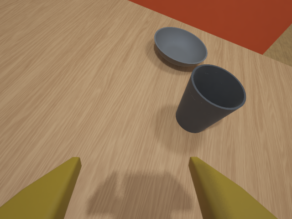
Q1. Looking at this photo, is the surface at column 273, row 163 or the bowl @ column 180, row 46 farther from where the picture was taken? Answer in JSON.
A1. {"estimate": "bowl @ column 180, row 46"}

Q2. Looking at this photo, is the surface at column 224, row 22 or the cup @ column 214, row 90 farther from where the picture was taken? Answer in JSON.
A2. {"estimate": "surface at column 224, row 22"}

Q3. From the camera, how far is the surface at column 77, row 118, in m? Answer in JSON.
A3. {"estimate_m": 0.272}

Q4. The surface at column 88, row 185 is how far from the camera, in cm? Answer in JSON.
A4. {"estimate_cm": 22.6}

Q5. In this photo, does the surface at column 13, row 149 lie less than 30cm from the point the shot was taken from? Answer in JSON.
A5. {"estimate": true}

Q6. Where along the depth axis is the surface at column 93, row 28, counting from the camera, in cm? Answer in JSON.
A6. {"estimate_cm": 40.0}

